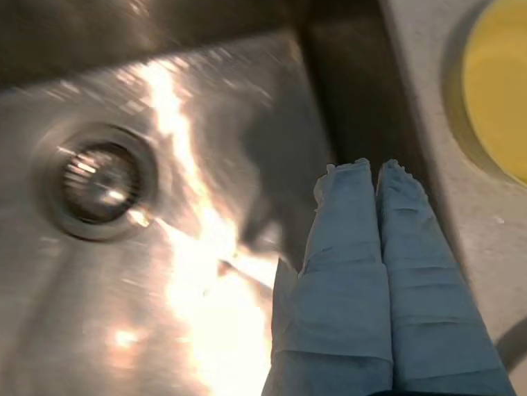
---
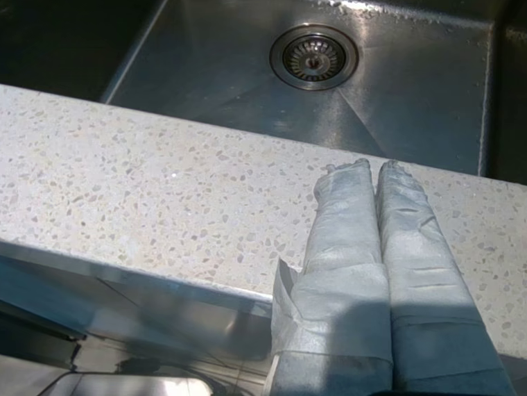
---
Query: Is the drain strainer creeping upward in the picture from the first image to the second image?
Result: Yes
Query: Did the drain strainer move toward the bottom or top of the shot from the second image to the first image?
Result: Bottom
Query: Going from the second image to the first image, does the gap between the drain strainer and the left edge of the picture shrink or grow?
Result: Shrink
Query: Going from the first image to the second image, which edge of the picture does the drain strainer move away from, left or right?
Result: Left
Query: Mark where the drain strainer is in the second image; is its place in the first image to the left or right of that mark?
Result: Left
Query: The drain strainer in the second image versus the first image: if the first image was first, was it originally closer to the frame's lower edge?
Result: Yes
